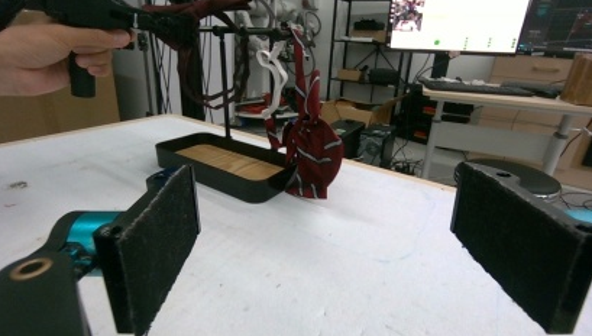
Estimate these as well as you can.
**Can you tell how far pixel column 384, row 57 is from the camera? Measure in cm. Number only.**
314.5

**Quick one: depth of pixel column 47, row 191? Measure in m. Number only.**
0.365

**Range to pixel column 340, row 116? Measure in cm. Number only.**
273.5

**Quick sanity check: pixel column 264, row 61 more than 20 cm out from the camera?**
yes

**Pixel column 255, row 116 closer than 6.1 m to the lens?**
yes

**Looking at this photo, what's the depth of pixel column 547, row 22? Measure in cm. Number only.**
141.8

